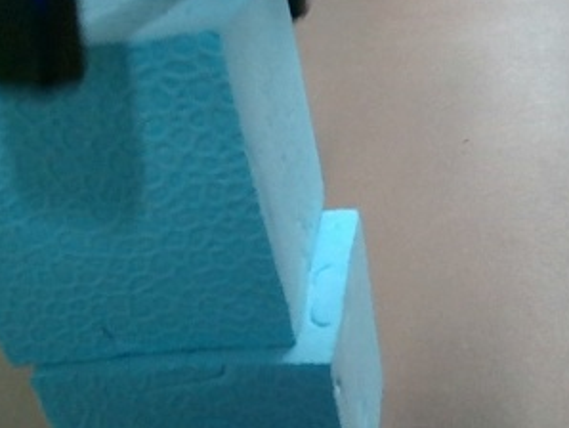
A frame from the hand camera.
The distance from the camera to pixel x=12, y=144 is 12.4 cm.
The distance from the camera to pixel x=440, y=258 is 26.9 cm.
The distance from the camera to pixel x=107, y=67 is 11.5 cm.
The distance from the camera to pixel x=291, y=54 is 16.0 cm.
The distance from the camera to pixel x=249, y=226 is 12.6 cm.
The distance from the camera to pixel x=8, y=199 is 12.9 cm.
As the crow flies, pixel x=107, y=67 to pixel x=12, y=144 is 2.2 cm.
